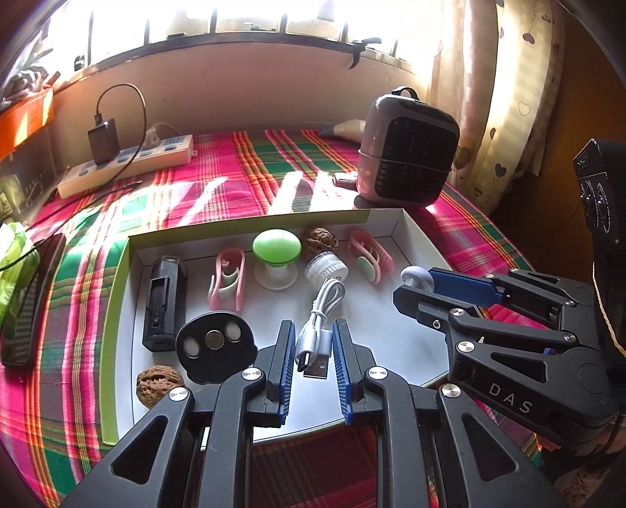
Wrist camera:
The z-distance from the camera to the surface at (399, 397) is 64 mm.
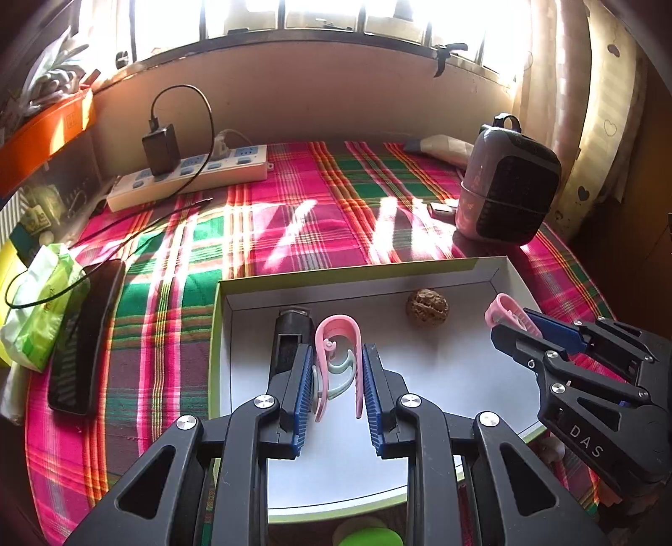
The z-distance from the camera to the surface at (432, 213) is 285 mm.
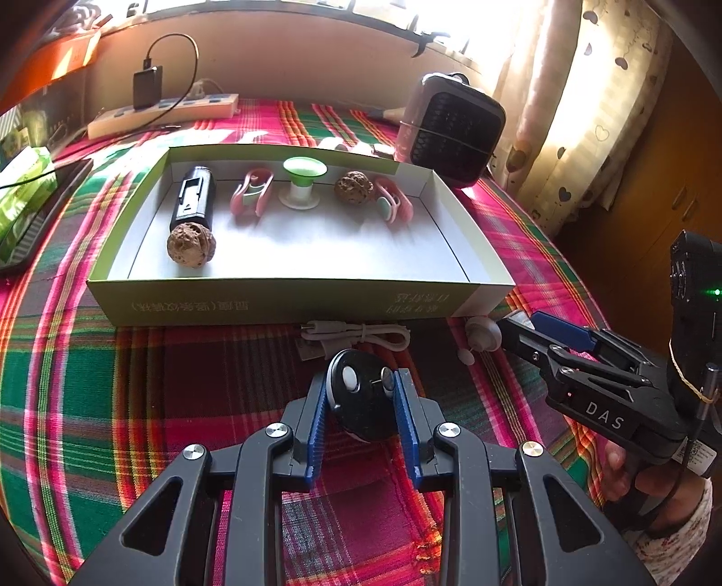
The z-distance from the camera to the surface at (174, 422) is 93 mm.
